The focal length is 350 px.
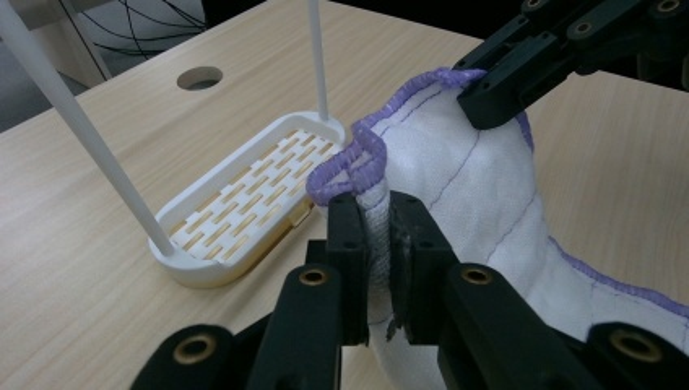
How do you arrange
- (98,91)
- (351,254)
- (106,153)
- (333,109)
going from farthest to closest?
(98,91) > (333,109) > (106,153) > (351,254)

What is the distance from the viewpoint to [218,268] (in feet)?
0.687

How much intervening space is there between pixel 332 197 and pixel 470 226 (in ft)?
0.181

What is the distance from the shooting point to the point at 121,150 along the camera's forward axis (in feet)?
1.005

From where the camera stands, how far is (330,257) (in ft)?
0.247

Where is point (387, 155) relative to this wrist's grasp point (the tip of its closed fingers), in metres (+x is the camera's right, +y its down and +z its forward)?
(0.005, -0.021, 0.009)

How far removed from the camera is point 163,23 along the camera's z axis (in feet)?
5.838

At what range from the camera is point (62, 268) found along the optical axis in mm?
230

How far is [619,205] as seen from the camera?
262 millimetres

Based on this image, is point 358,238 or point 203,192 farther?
point 203,192

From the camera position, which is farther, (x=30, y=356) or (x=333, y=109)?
(x=333, y=109)

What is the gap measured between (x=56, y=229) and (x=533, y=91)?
0.310 meters

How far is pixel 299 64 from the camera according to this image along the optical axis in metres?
0.399

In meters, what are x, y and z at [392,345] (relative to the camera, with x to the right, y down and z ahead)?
(0.013, 0.041, 0.095)

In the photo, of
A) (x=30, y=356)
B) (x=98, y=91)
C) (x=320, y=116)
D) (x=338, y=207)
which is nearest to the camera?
(x=338, y=207)

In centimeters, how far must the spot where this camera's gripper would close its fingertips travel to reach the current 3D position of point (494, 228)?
5.3

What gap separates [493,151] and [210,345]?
0.128 meters

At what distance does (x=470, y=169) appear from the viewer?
0.135m

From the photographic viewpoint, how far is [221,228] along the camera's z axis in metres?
0.236

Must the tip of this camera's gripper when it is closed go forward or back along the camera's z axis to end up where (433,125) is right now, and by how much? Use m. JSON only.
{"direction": "forward", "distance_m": 0.027}

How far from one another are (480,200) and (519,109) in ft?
0.133

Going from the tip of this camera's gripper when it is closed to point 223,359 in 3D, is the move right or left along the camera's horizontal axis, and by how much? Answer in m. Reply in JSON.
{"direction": "left", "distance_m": 0.028}

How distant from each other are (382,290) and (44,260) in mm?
254

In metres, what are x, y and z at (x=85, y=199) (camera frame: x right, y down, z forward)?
(-0.200, 0.003, 0.270)

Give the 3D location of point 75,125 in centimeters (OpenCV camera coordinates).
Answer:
(-10.5, -2.7, 13.6)

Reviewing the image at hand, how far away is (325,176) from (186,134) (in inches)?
10.06

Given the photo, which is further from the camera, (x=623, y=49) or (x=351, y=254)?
(x=623, y=49)
